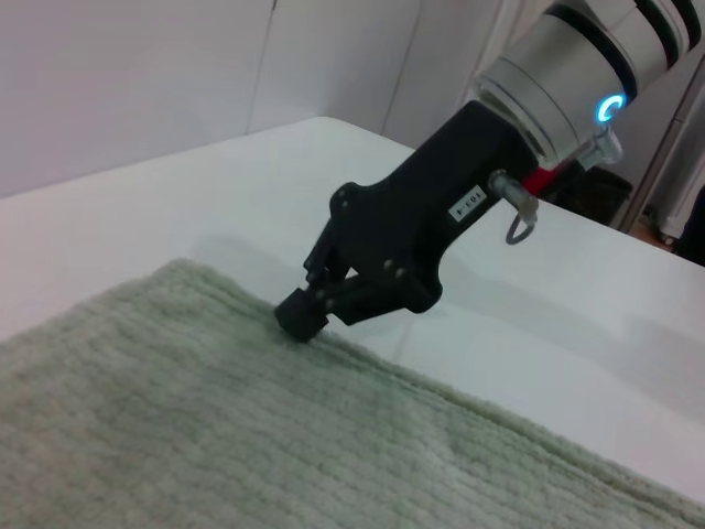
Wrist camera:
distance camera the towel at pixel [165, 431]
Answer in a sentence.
It's 26.6 cm away.

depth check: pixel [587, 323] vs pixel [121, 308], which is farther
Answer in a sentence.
Pixel [587, 323] is the farther one.

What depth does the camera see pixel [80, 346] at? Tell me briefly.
Somewhere near 29.5 cm.

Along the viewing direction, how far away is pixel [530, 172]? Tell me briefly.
Approximately 30.3 cm.

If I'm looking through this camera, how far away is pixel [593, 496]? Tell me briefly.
Roughly 29.8 cm from the viewpoint.

